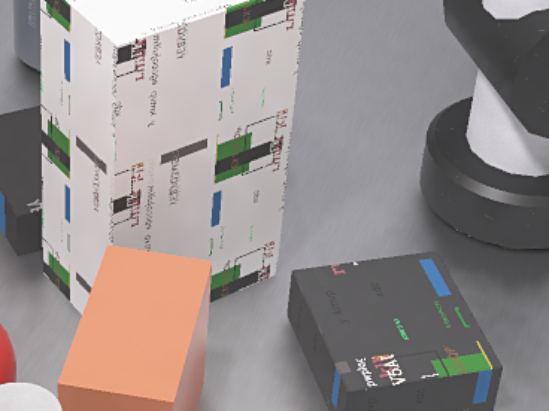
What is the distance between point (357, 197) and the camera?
2.836ft

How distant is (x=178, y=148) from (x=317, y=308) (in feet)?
0.33

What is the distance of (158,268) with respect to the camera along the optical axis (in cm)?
69.5

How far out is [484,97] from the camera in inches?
32.42

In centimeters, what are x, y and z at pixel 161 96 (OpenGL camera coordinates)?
(-4.8, 4.6, -68.9)

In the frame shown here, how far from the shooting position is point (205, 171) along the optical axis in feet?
2.40

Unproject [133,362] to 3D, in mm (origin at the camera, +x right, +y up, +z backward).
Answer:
(-56, -63, -649)

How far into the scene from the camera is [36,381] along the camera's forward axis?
0.74 metres

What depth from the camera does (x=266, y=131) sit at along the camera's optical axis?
74.4 cm

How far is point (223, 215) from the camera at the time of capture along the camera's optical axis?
0.76m

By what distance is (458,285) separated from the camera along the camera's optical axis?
815mm

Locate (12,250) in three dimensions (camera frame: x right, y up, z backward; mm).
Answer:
(-130, -23, -809)

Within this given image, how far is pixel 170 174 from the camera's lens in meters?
0.72
